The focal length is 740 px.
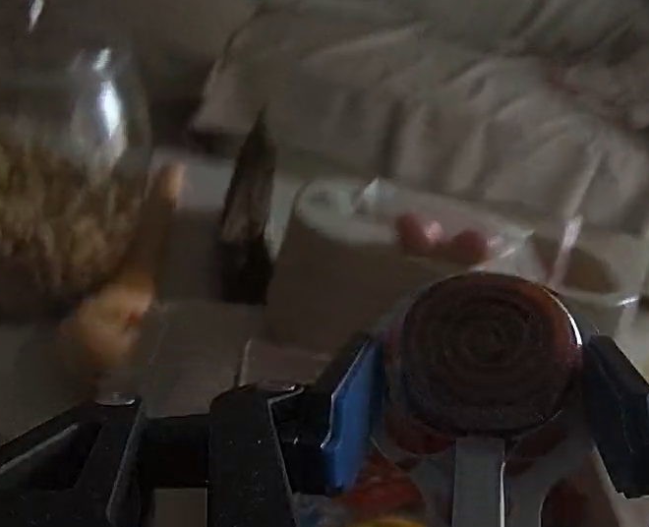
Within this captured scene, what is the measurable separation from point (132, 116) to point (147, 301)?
0.576ft

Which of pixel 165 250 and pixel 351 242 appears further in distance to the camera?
pixel 165 250

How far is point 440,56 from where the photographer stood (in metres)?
1.677

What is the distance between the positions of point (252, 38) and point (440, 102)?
44.3 cm

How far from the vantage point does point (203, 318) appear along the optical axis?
531 mm

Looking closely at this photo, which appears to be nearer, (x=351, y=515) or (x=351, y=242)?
(x=351, y=515)

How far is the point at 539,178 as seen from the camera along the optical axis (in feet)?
5.069

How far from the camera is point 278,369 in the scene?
1.336ft

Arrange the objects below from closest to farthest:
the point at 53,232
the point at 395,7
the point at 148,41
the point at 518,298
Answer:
the point at 518,298 → the point at 53,232 → the point at 148,41 → the point at 395,7

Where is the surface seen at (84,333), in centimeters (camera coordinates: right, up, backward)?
(-20.6, -6.2, -60.5)

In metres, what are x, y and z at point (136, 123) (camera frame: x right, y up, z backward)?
(-0.188, 0.131, -0.700)

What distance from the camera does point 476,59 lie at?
1719 millimetres

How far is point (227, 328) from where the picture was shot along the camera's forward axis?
1.703 ft

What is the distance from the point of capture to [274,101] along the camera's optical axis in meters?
1.495

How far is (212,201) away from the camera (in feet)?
3.107

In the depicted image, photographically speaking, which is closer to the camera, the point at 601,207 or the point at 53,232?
the point at 53,232

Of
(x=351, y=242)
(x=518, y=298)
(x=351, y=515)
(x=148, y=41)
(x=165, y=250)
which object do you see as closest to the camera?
(x=518, y=298)

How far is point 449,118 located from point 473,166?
12.0 centimetres

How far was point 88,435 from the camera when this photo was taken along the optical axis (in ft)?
0.318

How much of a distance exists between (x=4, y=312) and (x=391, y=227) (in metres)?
0.393

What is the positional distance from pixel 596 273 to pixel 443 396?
417 millimetres

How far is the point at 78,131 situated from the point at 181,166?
364 mm

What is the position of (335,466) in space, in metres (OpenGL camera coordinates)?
(0.001, -0.030, -0.107)
